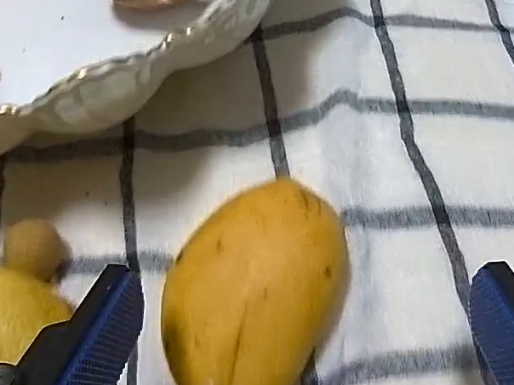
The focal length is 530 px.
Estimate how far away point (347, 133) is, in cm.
20.8
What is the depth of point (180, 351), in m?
0.136
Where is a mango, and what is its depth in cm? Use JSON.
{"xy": [253, 298], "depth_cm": 13.8}
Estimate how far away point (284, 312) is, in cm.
13.8
